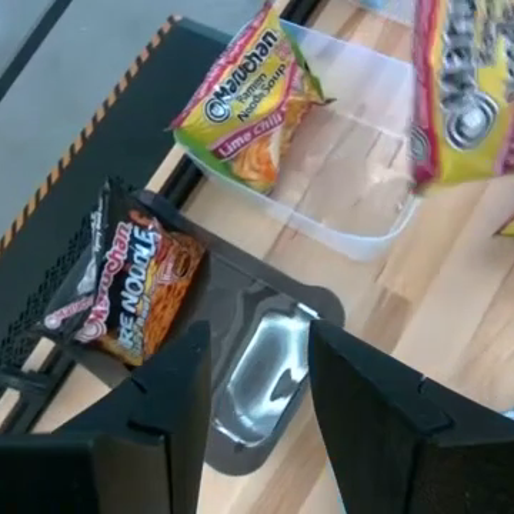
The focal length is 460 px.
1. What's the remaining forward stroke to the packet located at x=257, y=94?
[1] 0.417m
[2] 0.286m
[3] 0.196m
2
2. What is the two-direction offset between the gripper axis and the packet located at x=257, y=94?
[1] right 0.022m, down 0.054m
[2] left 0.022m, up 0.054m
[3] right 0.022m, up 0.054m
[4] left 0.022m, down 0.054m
3
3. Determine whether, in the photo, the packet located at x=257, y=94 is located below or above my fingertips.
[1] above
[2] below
1
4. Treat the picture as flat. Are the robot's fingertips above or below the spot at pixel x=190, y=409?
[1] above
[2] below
1
